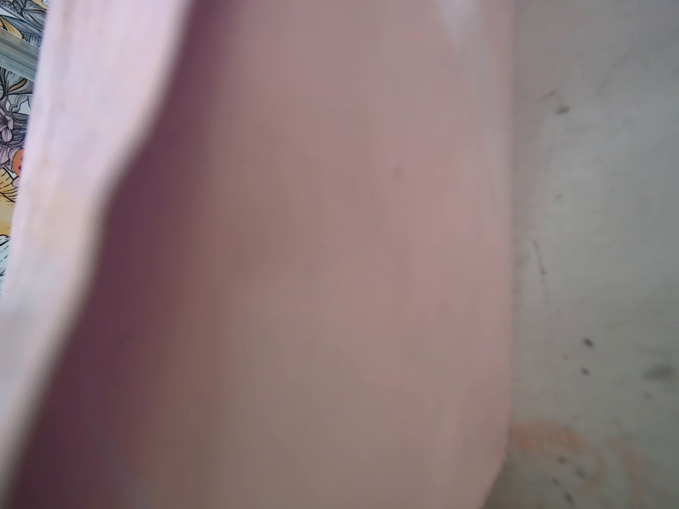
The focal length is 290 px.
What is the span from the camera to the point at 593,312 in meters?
0.064

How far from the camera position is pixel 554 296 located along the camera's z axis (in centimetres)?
6.8

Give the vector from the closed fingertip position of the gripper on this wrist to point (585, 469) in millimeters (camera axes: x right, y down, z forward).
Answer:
(58, -14, -31)

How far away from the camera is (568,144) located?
7.2cm

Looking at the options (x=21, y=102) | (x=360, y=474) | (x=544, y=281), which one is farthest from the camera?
(x=21, y=102)

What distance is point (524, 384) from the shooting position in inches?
2.70

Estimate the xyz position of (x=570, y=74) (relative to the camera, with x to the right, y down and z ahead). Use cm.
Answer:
(5.4, -4.0, 7.4)

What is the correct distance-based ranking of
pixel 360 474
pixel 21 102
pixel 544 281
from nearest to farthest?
pixel 360 474 < pixel 544 281 < pixel 21 102

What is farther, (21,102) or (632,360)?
(21,102)

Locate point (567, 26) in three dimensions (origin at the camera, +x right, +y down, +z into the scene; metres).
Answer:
(0.055, -0.052, 0.077)

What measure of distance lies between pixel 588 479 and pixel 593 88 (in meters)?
0.079

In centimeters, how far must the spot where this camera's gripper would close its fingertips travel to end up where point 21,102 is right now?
76.7

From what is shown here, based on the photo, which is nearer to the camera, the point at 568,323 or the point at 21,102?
the point at 568,323

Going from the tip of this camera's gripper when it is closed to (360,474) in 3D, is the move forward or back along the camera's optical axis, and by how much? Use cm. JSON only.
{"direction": "back", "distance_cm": 4.2}

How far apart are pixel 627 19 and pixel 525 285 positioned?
0.059 m

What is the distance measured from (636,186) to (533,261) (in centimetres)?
2.2

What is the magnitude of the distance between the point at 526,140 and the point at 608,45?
2.3cm

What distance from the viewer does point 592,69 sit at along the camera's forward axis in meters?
0.072

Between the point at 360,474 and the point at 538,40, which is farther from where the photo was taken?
the point at 538,40

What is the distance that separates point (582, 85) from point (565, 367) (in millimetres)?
61

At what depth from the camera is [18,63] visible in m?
0.487

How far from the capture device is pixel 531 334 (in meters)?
0.070

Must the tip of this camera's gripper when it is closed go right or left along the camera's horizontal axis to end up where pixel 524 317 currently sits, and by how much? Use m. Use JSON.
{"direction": "right", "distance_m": 0.052}

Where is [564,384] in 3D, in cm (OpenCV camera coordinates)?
(4.9, 2.7, 6.5)

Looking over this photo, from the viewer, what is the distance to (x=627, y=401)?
0.194 ft

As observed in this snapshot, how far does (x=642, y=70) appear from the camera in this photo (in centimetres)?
6.8
